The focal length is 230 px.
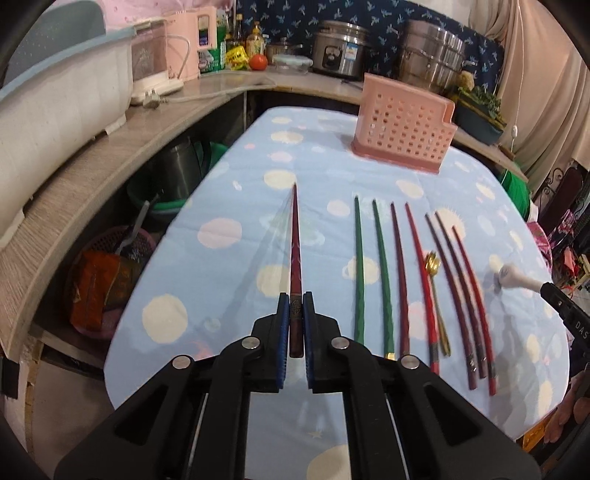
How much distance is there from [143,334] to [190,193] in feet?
1.590

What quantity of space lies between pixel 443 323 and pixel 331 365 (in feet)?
0.623

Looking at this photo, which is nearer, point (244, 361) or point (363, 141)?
point (244, 361)

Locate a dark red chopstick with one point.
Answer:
(295, 250)

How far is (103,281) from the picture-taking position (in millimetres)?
283

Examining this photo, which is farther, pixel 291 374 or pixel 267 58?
pixel 267 58

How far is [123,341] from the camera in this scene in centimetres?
14.6

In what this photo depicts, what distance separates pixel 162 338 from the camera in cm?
15.7

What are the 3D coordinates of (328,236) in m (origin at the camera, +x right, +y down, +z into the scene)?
(0.036, -0.004, 0.246)

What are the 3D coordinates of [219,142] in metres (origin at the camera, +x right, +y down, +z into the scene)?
(-0.258, -0.328, 0.690)

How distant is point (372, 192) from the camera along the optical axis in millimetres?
307

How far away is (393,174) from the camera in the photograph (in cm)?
34.6

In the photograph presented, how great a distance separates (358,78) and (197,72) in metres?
0.637

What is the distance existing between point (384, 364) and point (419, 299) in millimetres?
172

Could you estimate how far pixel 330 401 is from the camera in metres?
0.140

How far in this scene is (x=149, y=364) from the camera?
0.140 m

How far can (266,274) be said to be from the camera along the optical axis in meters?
0.209

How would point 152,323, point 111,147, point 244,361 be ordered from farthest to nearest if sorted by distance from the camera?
point 111,147
point 152,323
point 244,361
